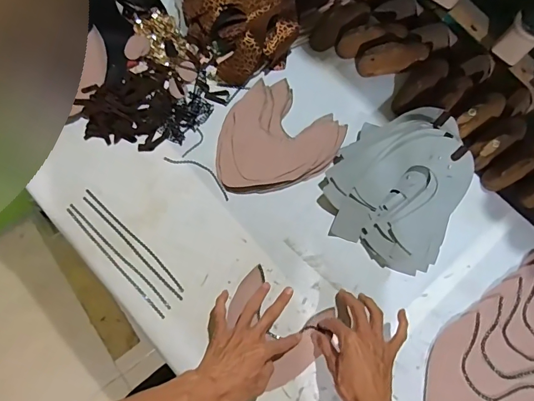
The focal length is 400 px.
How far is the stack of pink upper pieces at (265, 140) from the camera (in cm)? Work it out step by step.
Edge pixels: (218, 136), (345, 135)
Physical size ≈ 21.9 cm
Apparent size = sqrt((345 - 218)^2 + (136 - 135)^2) = 127 px
Depth = focal length * physical size / apparent size = 400 * 21.9 / 127 = 69.0 cm
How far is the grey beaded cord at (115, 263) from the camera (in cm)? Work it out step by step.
Edge pixels: (67, 208), (163, 318)
Physical size ≈ 23.0 cm
Apparent size = sqrt((163 - 67)^2 + (318 - 208)^2) = 146 px
Depth = focal length * physical size / apparent size = 400 * 23.0 / 146 = 63.0 cm
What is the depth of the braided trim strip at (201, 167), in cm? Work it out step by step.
Edge pixels: (163, 157), (228, 200)
Physical size ≈ 13.2 cm
Apparent size = sqrt((228 - 163)^2 + (200 - 157)^2) = 78 px
Depth = focal length * physical size / apparent size = 400 * 13.2 / 78 = 67.7 cm
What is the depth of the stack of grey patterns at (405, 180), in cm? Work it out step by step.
Edge pixels: (439, 108), (372, 259)
Physical size ≈ 26.1 cm
Apparent size = sqrt((439 - 372)^2 + (259 - 108)^2) = 165 px
Depth = focal length * physical size / apparent size = 400 * 26.1 / 165 = 63.3 cm
